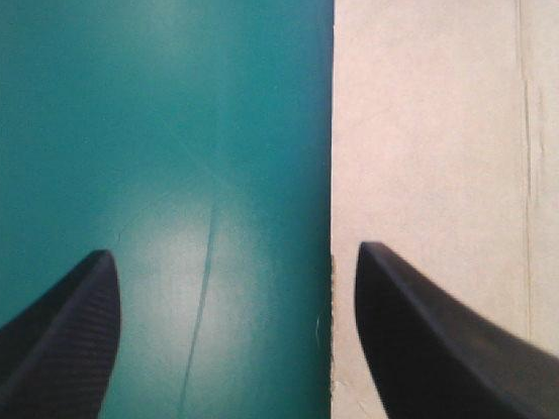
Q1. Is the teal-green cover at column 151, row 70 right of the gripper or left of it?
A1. From what I can see, left.

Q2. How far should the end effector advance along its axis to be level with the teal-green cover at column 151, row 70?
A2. 0.239 metres from the fingertips.

